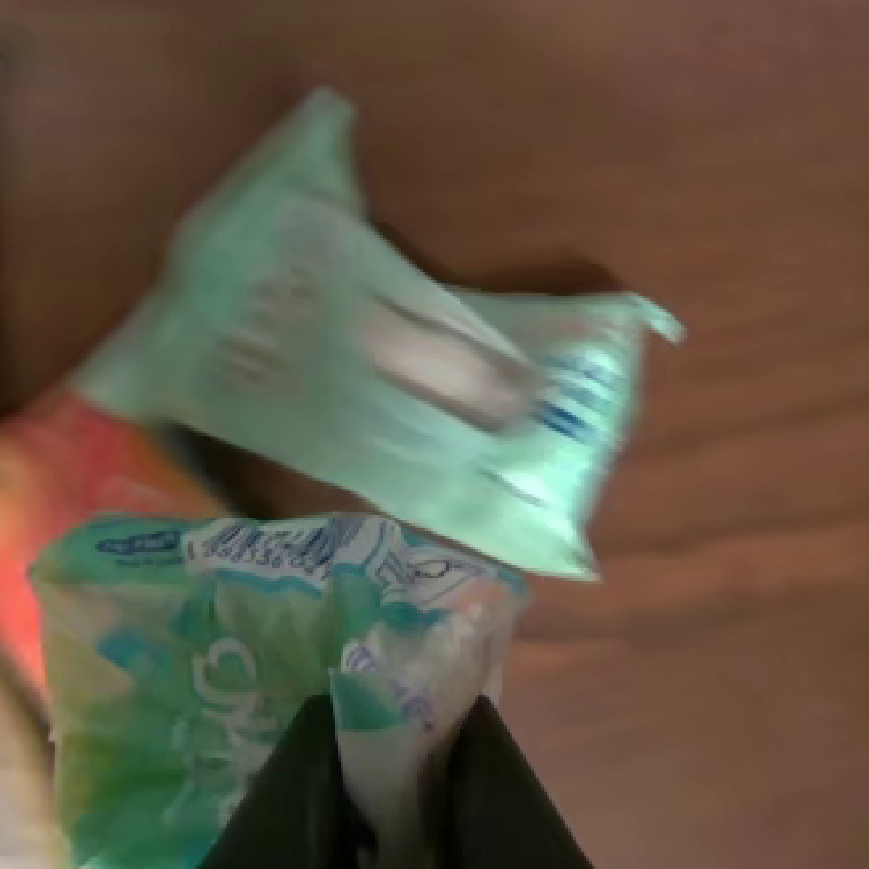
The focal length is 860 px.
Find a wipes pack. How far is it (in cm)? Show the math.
Location: (437, 394)
Edge pixels: (179, 236), (633, 410)
Apparent size = √((633 - 179)² + (410 - 236)²) = 486 px
Actual size ≈ 10.4 cm
Depth = focal length · actual size / apparent size = 860 · 10.4 / 486 = 18.4 cm
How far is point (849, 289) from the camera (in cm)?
24.7
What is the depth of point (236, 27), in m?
0.228
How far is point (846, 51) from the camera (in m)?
0.263
